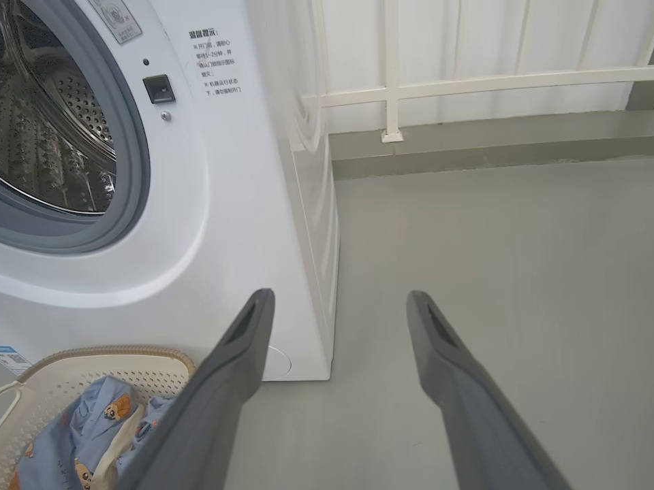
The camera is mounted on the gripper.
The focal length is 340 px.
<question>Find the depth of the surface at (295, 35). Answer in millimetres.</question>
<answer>377</answer>
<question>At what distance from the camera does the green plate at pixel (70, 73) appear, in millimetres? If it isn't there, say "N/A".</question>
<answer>N/A</answer>
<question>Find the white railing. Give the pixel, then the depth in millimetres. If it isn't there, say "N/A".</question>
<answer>(507, 79), 989 mm</answer>
